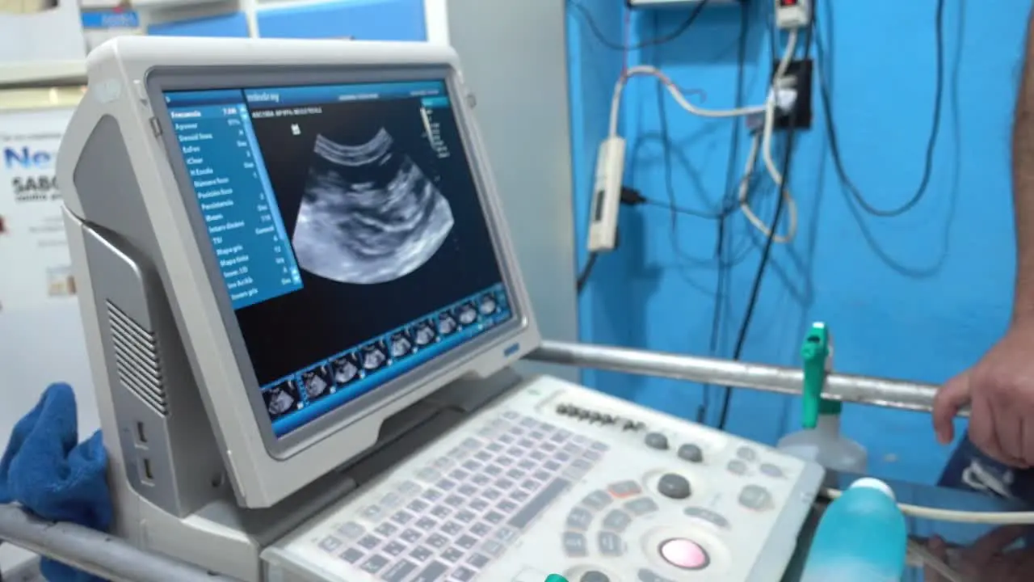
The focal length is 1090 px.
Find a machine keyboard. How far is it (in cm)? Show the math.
Location: (466, 501)
Endpoints: (351, 563), (603, 442)
Size in pixels = √((603 - 351)² + (563 - 442)²) = 280 px
Real size ≈ 21.8 cm
Depth = focal length · real size / size in pixels = 1090 · 21.8 / 280 = 84.9 cm
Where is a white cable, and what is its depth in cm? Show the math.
Location: (767, 157)
Endpoints: (767, 238), (791, 30)
Size in pixels = √((791 - 767)² + (238 - 30)²) = 209 px
Real size ≈ 31.7 cm
Depth = focal length · real size / size in pixels = 1090 · 31.7 / 209 = 165.3 cm
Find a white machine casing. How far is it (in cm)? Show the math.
Location: (194, 315)
Endpoints: (198, 41), (222, 571)
Size in pixels = √((222 - 198)² + (571 - 41)²) = 531 px
Real size ≈ 39.7 cm
Depth = focal length · real size / size in pixels = 1090 · 39.7 / 531 = 81.5 cm
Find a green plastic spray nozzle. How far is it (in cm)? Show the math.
Location: (816, 375)
Endpoints: (813, 428), (819, 322)
Size in pixels = √((819 - 813)² + (428 - 322)²) = 106 px
Real size ≈ 10.0 cm
Depth = focal length · real size / size in pixels = 1090 · 10.0 / 106 = 102.8 cm
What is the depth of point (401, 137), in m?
0.98
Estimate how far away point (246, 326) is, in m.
0.81
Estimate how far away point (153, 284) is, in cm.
80.3
